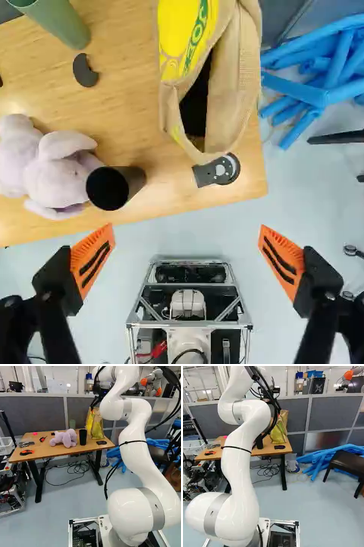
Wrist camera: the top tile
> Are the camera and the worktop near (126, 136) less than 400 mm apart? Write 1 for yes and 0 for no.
0
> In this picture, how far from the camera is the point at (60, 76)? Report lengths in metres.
It's 0.496 m away.
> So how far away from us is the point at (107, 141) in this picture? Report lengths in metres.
The point at (107, 141) sits about 0.514 m away.
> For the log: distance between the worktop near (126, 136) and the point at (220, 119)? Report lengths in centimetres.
About 34.4 cm apart.
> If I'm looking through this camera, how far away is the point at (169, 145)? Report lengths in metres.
Maybe 0.505 m.
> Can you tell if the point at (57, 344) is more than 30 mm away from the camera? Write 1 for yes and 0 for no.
1
